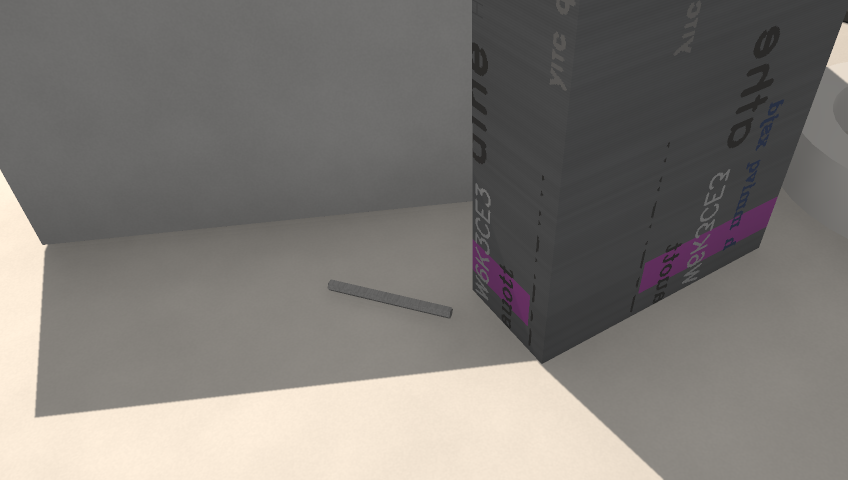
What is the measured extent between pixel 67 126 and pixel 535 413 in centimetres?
17.2

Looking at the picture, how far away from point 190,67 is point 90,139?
0.146ft

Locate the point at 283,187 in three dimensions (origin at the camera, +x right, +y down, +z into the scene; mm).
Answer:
(-51, -19, 243)

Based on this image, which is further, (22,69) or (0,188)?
(0,188)

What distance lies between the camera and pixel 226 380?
0.654 ft

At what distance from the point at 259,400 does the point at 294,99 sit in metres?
0.096

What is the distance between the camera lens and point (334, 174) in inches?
9.50

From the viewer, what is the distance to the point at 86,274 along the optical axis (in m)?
0.238

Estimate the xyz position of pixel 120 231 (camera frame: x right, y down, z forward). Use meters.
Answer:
(-0.112, -0.003, 0.248)

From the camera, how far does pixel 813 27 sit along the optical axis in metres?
0.172

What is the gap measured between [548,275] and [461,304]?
0.049m

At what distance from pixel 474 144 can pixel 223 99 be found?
0.288 feet

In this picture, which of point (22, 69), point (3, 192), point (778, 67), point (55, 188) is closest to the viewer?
point (778, 67)

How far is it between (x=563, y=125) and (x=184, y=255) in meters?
0.155

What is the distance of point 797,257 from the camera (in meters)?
0.227

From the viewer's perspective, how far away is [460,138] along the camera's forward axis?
0.777 feet

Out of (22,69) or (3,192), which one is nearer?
(22,69)

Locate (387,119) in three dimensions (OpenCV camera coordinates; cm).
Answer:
(-1.2, -4.1, 22.9)

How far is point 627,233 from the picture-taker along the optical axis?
181 millimetres

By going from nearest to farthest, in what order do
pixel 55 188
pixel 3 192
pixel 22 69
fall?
1. pixel 22 69
2. pixel 55 188
3. pixel 3 192

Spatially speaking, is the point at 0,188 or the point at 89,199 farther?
the point at 0,188

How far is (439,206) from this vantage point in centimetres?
25.7

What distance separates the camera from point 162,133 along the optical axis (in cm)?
22.4
